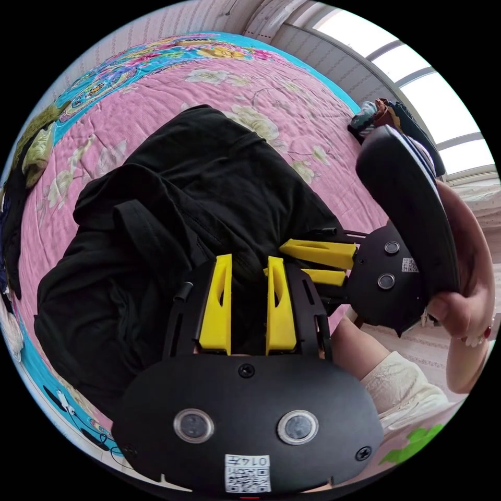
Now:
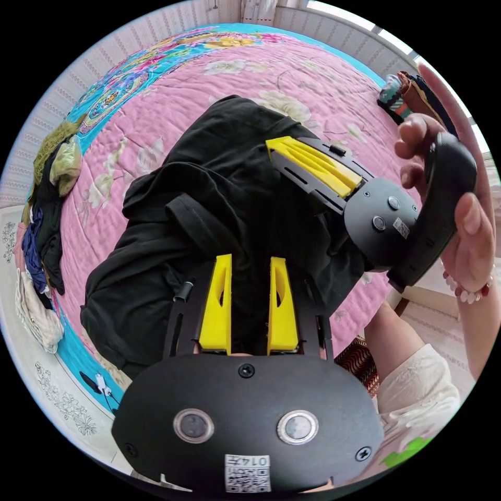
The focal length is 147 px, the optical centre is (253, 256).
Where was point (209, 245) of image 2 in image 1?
[156, 257]
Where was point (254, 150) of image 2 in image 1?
[214, 162]
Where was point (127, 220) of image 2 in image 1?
[77, 225]
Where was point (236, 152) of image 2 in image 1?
[195, 163]
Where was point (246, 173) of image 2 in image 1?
[202, 186]
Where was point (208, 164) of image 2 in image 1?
[164, 172]
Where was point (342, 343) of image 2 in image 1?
hidden
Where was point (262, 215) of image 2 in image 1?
[214, 231]
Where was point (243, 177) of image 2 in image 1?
[199, 190]
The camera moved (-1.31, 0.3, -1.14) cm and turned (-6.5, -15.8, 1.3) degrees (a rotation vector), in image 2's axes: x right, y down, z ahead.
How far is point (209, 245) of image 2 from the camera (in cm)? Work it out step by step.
Same point in image 1: (156, 257)
Lens distortion: too large to triangulate
Estimated depth ≈ 19.9 cm
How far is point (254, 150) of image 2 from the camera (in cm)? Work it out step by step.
Same point in image 1: (214, 162)
Lens distortion: too large to triangulate
Estimated depth ≈ 21.2 cm
